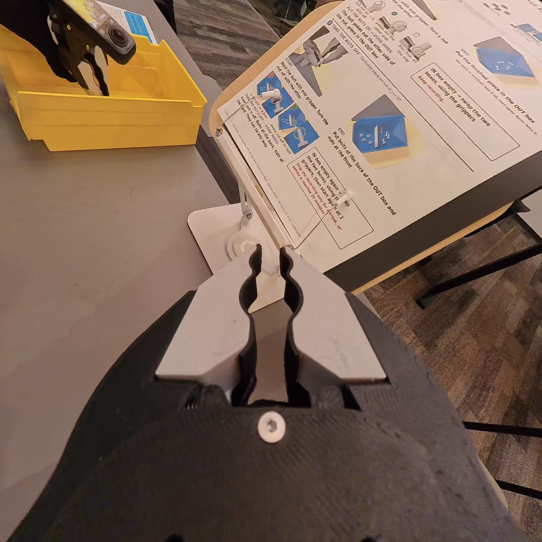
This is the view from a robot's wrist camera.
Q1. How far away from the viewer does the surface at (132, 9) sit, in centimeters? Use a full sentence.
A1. The surface at (132, 9) appears at a camera distance of 74.4 centimeters.

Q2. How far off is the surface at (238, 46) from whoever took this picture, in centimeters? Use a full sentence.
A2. From the lens, the surface at (238, 46) is about 249.1 centimeters away.

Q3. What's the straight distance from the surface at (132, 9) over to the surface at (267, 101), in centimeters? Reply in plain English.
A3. Straight-line distance, the surface at (132, 9) to the surface at (267, 101): 89.0 centimeters.

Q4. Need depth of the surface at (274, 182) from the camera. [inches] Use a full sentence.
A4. The surface at (274, 182) sits 11.1 inches from the camera.

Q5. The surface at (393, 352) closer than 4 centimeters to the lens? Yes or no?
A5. no

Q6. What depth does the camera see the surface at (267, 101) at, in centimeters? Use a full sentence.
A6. In camera coordinates, the surface at (267, 101) has a depth of 30.3 centimeters.

